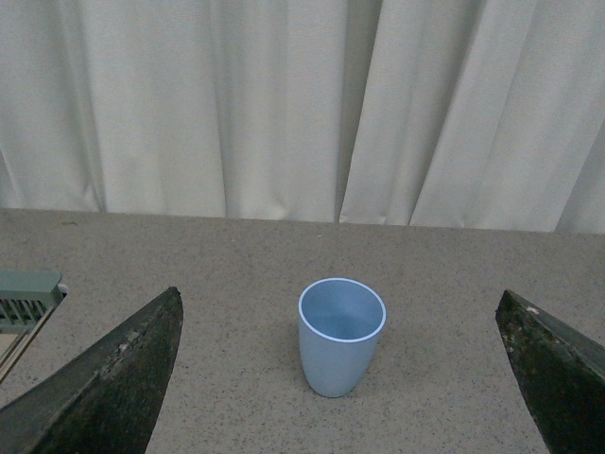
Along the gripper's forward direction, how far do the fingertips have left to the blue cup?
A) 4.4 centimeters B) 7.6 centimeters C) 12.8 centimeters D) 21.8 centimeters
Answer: D
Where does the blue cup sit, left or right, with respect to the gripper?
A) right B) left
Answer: A
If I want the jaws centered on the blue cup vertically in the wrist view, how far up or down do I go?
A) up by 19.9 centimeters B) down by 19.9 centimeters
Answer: B
